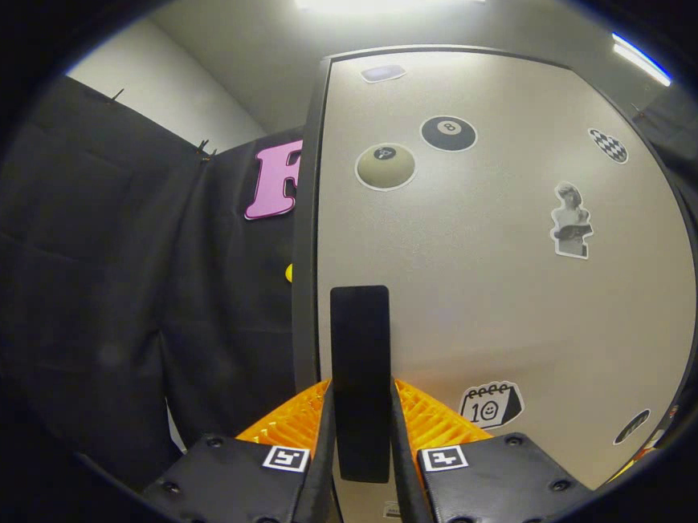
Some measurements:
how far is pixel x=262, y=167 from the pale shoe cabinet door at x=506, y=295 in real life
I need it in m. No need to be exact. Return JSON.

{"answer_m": 0.83}

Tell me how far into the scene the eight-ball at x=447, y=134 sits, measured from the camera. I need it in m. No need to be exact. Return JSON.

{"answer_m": 0.18}

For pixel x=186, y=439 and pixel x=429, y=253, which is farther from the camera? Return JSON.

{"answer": "pixel x=186, y=439"}

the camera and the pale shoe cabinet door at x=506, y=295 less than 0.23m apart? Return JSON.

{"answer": true}

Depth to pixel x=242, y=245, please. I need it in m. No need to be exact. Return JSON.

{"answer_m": 0.73}

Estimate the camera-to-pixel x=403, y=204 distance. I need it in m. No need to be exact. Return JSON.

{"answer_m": 0.17}

